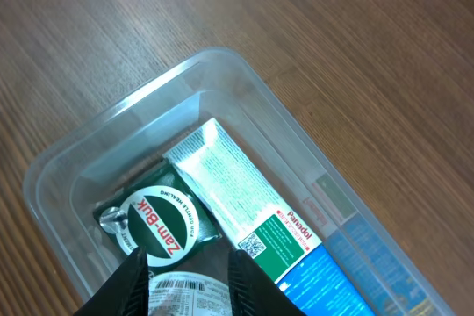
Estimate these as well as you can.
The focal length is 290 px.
1. The green Zam-Buk tin seen at (x=153, y=218) lands on which side, right or left, if the image is flipped side-to-side?
Right.
2. Splitting the image down the middle and listing items per half, on which half's list, right or left, does the green Zam-Buk tin seen at (x=153, y=218) appear?
Left.
